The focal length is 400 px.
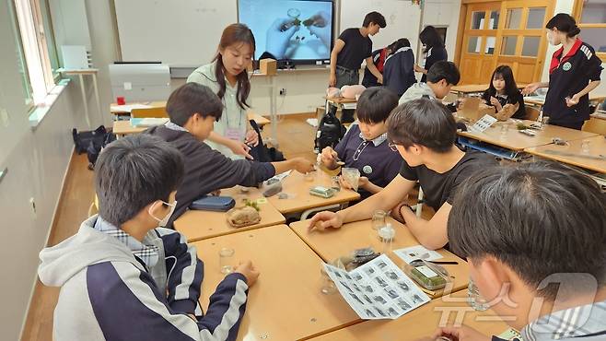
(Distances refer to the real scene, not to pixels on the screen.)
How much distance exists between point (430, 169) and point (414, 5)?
23.1 ft

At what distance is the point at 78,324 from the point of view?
89 cm

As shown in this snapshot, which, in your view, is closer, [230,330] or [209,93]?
[230,330]

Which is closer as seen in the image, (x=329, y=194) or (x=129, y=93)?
(x=329, y=194)

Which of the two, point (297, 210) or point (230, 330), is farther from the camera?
point (297, 210)

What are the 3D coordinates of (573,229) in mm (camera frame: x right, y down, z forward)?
(438, 96, 644)

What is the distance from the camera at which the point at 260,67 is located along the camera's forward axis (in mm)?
5773

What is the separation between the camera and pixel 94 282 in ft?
2.94

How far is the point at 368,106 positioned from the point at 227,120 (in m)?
0.99

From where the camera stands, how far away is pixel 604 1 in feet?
21.9

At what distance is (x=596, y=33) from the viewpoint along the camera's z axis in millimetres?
6766

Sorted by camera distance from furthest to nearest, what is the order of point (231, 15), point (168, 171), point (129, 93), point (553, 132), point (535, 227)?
point (231, 15)
point (129, 93)
point (553, 132)
point (168, 171)
point (535, 227)

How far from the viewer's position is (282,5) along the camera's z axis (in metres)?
6.72

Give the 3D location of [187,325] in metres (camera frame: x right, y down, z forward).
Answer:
(-0.29, 0.39, 1.01)

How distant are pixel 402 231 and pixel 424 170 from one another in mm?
331

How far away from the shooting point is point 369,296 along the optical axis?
1.28 m

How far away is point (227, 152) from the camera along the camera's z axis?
8.76ft

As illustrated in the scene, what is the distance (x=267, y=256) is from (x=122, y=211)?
0.67 meters

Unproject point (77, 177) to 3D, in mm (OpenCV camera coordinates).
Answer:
(-2598, 80, 4582)

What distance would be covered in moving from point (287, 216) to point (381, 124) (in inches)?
32.8

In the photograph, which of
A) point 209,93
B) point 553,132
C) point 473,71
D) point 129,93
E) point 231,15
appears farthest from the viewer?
point 473,71

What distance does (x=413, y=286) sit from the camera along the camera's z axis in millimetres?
1363

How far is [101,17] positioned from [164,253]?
5.55 metres
